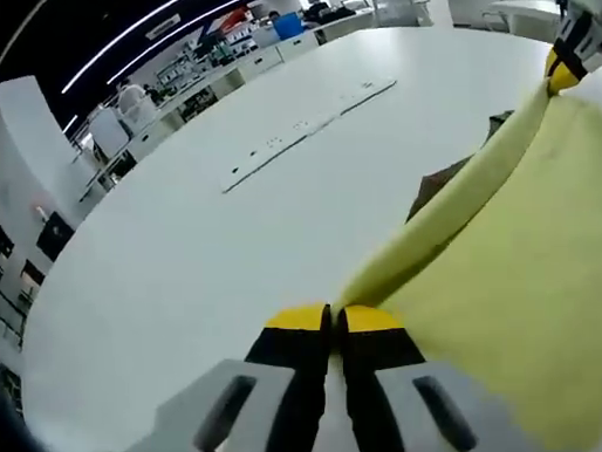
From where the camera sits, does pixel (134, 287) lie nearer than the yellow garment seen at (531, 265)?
Nope.
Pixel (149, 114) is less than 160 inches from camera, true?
Yep.
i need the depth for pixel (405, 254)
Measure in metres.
Approximately 0.119 metres.
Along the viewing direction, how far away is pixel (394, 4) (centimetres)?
Approximately 166.8 centimetres.
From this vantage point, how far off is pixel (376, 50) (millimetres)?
Approximately 455 millimetres.
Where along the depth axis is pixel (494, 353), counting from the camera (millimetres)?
Approximately 76 millimetres.
